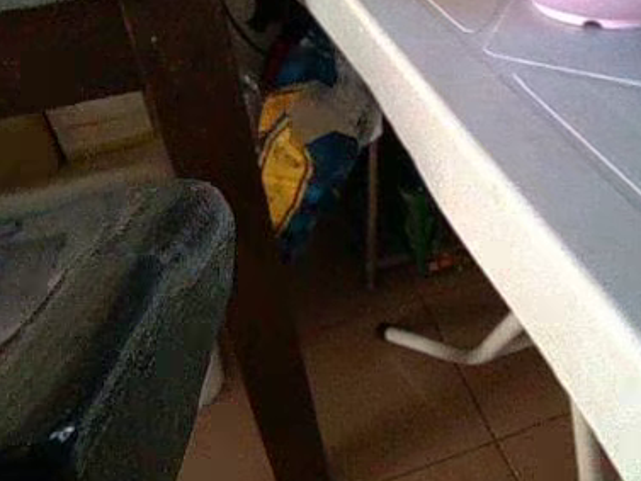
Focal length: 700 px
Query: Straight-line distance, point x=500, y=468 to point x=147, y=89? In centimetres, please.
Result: I get 66.9 cm.
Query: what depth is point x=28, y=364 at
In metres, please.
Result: The depth is 0.066 m.
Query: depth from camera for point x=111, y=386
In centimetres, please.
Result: It's 6.5 cm away.
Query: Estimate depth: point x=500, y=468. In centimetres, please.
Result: It's 87.7 cm away.
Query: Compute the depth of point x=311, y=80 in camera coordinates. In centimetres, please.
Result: About 83.5 cm.
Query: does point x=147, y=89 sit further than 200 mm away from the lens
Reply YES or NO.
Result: YES
